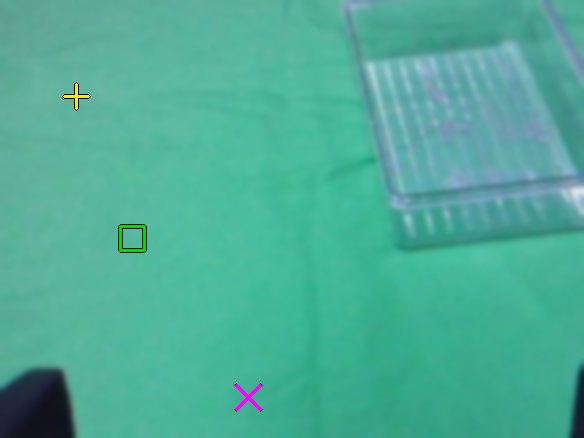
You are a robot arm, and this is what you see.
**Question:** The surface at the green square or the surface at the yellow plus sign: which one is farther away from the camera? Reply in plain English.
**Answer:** The surface at the yellow plus sign is farther.

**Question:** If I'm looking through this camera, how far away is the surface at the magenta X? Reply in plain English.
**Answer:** Its depth is about 15.6 inches.

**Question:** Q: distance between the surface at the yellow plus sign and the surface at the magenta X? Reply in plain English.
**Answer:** Estimated: 10.6 inches.

